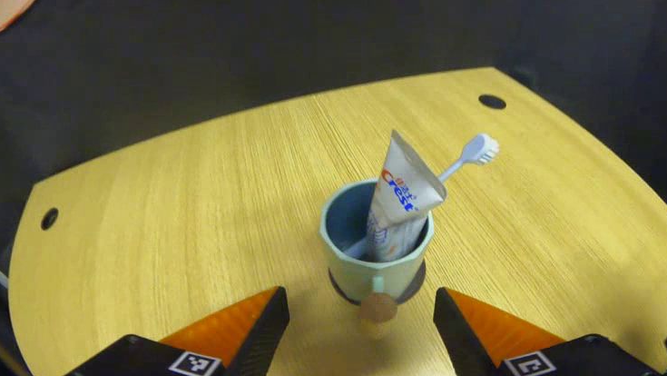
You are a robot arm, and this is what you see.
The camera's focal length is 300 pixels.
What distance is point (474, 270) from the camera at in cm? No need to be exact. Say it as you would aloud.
twenty-five centimetres
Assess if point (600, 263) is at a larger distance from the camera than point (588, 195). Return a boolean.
false
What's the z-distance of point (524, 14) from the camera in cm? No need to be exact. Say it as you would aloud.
thirty-eight centimetres
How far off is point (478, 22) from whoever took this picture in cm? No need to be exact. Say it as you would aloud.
thirty-nine centimetres
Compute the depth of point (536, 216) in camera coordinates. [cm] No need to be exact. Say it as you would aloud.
twenty-eight centimetres
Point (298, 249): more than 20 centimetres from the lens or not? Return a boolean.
true
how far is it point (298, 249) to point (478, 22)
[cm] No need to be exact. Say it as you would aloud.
fifty-one centimetres
